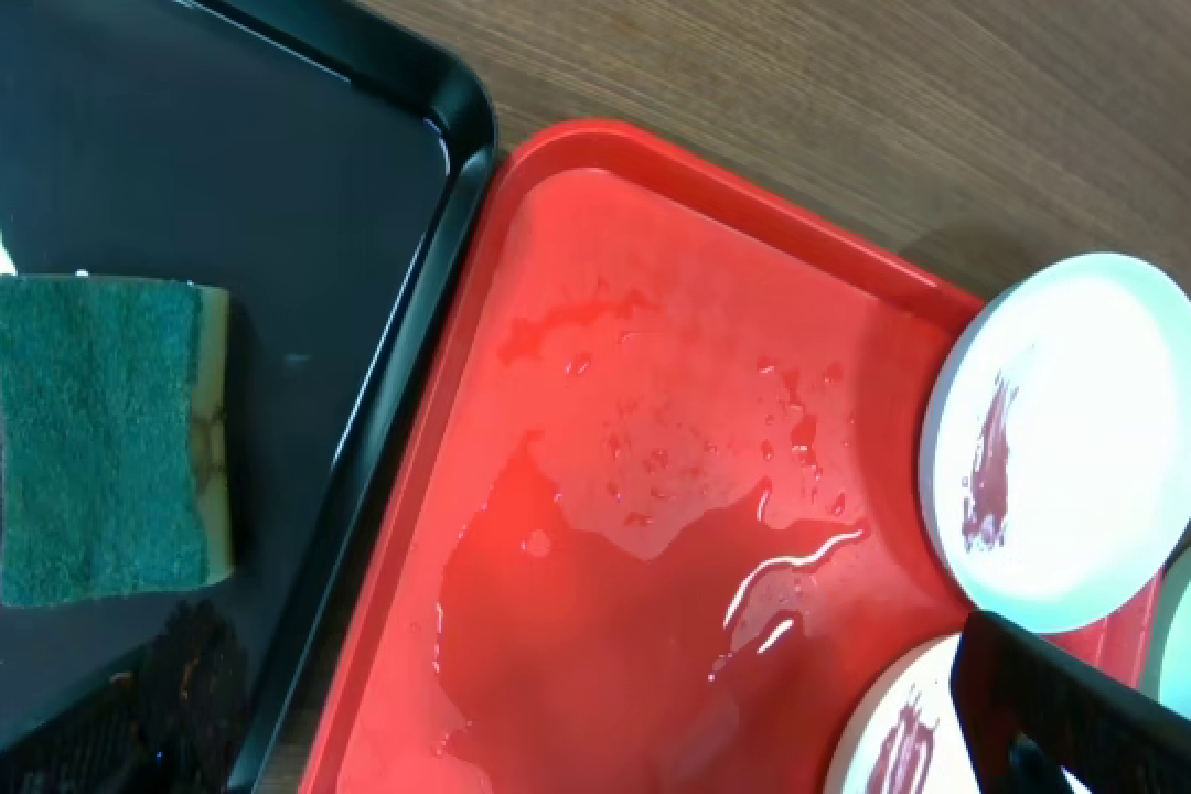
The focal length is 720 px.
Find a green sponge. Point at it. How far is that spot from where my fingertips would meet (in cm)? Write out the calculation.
Where the fingertips would meet: at (593, 651), depth ≈ 9.5 cm
Green sponge: at (109, 437), depth ≈ 20.1 cm
Forward = object depth - fingertip depth = 20.1 - 9.5 = 10.6 cm
Right of the fingertips ≈ -13.9 cm
Down from the fingertips ≈ -2.3 cm
Distance = sqrt(forward^2 + right^2 + down^2) = sqrt(10.6^2 + (-13.9)^2 + (-2.3)^2) = 17.6 cm
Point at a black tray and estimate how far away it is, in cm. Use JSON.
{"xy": [223, 179], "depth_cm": 23.0}
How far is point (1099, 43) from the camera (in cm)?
38.9
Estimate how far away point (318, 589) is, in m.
0.233
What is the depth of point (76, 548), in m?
0.194
